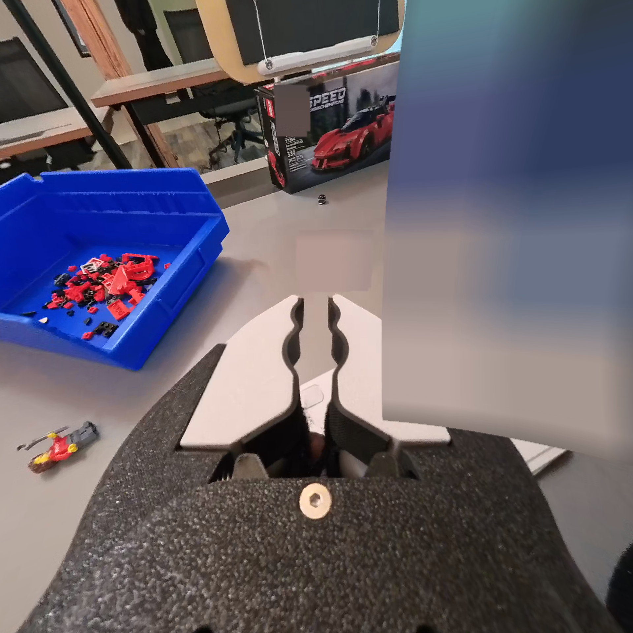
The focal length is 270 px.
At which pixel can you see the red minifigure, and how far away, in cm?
(58,448), 20.9 cm

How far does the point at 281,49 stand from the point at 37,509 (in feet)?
2.056

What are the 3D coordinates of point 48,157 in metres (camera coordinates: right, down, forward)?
(-1.258, -0.747, 1.247)

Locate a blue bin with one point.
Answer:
[192,238]

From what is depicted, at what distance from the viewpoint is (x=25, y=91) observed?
195.9 centimetres

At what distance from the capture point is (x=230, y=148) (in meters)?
2.806

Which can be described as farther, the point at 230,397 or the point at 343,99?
the point at 343,99

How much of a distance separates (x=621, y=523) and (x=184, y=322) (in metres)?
0.370

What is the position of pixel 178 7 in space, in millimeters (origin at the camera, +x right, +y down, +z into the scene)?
(-1665, -3740, 3213)

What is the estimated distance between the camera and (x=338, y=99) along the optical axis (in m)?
0.401

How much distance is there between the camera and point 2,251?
345 millimetres

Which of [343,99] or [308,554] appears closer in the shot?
[308,554]

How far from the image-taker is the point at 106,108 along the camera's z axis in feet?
4.630

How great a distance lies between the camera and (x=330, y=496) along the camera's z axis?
0.051 meters

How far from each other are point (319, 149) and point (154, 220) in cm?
27.9

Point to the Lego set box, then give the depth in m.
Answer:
[329, 138], 0.434 m

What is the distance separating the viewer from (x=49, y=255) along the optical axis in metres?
0.395

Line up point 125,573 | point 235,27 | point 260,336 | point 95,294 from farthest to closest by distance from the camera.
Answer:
point 235,27 → point 95,294 → point 260,336 → point 125,573

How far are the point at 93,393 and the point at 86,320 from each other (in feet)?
0.338

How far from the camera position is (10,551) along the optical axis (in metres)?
0.178
